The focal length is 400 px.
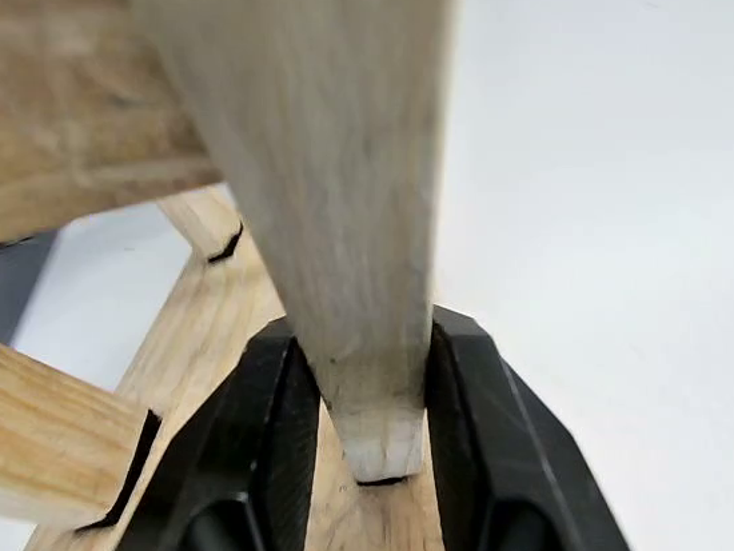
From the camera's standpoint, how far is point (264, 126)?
0.046 m

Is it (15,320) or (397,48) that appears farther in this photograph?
(15,320)

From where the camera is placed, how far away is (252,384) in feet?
0.210

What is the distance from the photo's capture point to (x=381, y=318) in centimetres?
6.3

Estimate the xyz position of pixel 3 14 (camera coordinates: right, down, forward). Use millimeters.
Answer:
(-34, -25, 39)

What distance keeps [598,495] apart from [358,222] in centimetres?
4.9

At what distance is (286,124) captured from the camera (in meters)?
0.046

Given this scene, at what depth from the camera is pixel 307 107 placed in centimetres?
4.4

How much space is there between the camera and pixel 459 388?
6.1cm

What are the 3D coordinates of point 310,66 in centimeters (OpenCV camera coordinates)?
(-0.6, -2.1, 4.2)

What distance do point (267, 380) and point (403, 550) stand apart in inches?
2.89

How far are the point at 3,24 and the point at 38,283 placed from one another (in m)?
0.420

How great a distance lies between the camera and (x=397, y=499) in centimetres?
11.2

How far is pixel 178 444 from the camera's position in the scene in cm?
6.0

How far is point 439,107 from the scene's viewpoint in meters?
0.045

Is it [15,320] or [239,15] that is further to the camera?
[15,320]

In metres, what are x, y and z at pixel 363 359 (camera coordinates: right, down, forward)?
(-0.001, 0.015, 0.071)

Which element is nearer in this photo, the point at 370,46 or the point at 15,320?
the point at 370,46

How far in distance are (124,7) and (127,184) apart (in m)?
0.020

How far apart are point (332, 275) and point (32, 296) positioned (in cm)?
41.1
